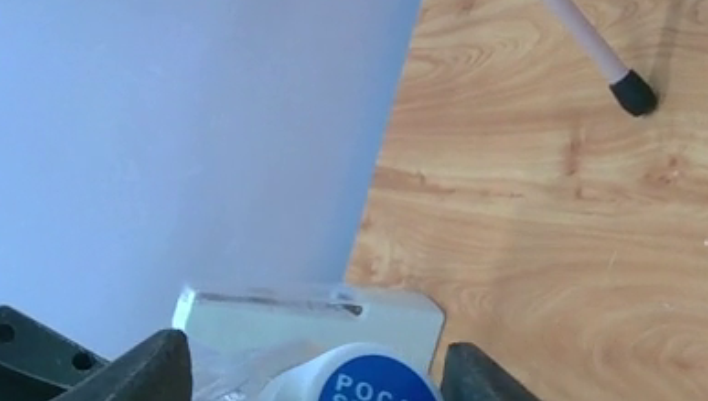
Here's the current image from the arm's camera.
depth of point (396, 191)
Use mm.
773
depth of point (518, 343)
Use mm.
532
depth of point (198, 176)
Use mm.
792
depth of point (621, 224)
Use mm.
477
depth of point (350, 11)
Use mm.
839
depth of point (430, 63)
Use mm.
779
